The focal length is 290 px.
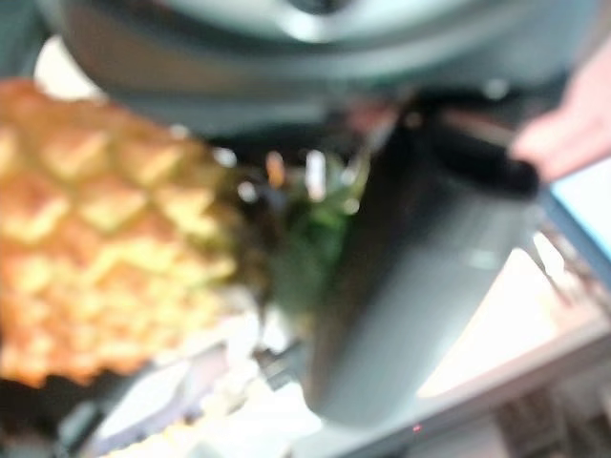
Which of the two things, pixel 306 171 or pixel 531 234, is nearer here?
pixel 531 234

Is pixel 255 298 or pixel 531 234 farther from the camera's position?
pixel 255 298

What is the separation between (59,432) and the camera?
0.469 feet

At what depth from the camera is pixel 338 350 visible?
81 millimetres

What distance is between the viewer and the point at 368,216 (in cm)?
6.2

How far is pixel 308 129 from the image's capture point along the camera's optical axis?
6.1 cm

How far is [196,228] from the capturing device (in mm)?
93

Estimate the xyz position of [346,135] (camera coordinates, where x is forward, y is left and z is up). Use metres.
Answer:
(0.063, -0.006, 0.023)

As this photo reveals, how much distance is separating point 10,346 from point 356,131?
0.137 m

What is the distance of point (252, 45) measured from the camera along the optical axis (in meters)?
0.042

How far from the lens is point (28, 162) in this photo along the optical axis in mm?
82

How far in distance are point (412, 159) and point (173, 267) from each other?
82mm

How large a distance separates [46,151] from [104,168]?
0.052 feet

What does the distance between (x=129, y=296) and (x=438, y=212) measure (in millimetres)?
99

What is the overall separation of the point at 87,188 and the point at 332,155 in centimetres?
7.1

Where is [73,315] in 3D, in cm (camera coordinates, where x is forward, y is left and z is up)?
(9.4, 8.0, -2.4)

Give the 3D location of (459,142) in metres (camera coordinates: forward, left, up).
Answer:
(0.052, -0.025, 0.017)

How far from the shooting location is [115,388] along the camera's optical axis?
0.152m

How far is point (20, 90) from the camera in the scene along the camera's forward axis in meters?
0.089

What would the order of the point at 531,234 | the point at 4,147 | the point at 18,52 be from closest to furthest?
the point at 531,234
the point at 4,147
the point at 18,52

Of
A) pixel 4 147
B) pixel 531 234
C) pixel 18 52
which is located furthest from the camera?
pixel 18 52

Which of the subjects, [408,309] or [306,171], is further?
[306,171]

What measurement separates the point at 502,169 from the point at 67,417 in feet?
0.694
